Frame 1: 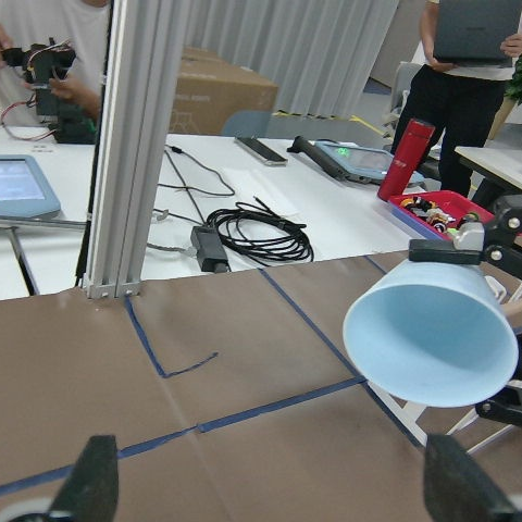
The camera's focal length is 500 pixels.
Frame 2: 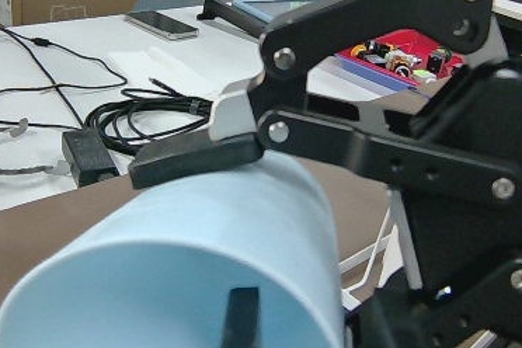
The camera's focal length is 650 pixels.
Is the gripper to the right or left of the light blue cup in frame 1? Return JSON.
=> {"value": "left"}
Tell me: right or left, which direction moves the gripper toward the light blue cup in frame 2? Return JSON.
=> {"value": "left"}
